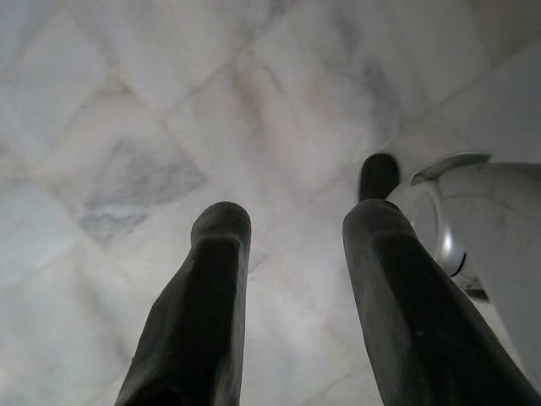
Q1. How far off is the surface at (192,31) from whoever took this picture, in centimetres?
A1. About 58.3cm from the camera.

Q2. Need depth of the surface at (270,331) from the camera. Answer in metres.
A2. It's about 0.642m away.

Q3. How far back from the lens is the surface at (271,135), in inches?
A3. Somewhere near 23.5in.

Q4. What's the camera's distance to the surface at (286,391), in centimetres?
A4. It's 65.5cm away.

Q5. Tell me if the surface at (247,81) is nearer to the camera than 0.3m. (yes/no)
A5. No.

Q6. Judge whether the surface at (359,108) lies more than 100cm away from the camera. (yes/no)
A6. No.

